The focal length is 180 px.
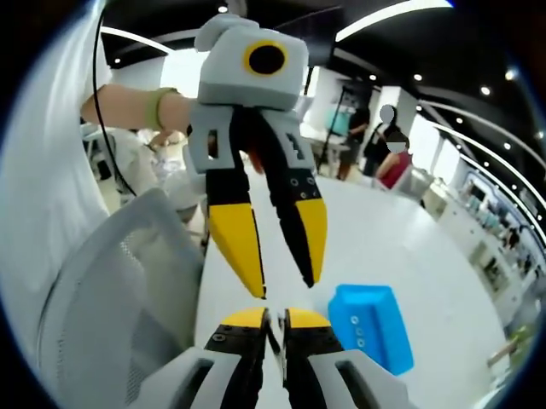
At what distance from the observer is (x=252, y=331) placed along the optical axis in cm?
7.3

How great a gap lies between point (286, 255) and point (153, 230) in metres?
0.255

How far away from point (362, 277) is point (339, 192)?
43.3 centimetres

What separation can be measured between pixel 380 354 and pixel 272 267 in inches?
10.54

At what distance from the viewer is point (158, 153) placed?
878mm

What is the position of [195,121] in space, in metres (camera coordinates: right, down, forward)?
(-0.053, -0.065, 0.100)

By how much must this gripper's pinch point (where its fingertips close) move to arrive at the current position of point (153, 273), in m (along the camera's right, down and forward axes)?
(-0.177, 0.017, 0.082)

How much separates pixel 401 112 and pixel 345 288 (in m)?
4.116

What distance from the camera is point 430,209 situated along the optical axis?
7.201 feet

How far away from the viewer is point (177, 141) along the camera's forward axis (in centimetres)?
326.1

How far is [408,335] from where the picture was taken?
0.761ft

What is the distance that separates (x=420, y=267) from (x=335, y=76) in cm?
443.7

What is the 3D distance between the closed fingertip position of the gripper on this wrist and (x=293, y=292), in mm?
186

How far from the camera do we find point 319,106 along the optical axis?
11.626ft

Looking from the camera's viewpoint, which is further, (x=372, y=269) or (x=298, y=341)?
(x=372, y=269)

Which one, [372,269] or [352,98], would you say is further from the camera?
[352,98]

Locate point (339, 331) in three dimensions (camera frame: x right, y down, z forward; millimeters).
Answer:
(91, 157, 206)

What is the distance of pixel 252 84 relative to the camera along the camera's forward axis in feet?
0.319

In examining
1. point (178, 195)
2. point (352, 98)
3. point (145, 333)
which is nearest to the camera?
point (145, 333)

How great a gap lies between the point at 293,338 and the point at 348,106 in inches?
82.05

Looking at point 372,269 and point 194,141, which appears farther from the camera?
point 372,269

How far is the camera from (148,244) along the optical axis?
20.7 cm

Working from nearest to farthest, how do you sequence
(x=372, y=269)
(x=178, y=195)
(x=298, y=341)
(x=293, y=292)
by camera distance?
(x=298, y=341), (x=293, y=292), (x=372, y=269), (x=178, y=195)

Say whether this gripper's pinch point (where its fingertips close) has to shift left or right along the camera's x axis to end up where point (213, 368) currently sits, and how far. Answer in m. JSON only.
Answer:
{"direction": "left", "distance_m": 0.025}

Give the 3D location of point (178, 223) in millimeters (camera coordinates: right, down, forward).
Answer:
(-155, 8, 262)

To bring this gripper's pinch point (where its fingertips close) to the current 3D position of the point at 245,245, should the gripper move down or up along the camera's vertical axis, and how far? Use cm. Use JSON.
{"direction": "up", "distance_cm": 4.9}

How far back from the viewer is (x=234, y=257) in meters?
0.085
